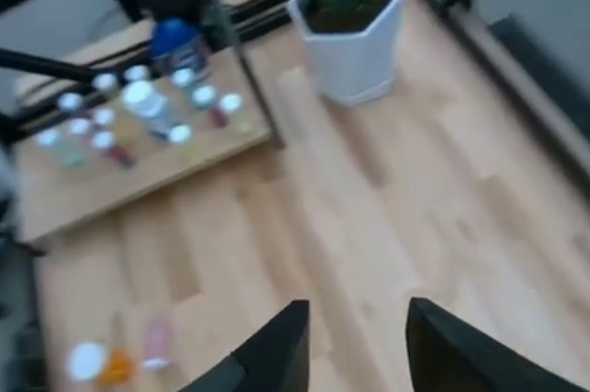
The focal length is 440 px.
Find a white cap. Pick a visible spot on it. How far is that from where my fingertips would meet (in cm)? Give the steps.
Where the fingertips would meet: pixel (361, 319), depth ≈ 10.9 cm
White cap: pixel (86, 362), depth ≈ 51.1 cm
Ahead = object depth - fingertip depth = 51.1 - 10.9 = 40.2 cm
Right of the fingertips ≈ -28.1 cm
Down from the fingertips ≈ 12.0 cm
Total distance = √(ahead² + right² + down²) = √(40.2² + (-28.1)² + 12.0²) = 50.5 cm
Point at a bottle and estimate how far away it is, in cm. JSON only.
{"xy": [68, 154], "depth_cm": 66.7}
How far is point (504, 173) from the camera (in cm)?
57.6
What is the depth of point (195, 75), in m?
0.667
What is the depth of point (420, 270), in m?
0.547
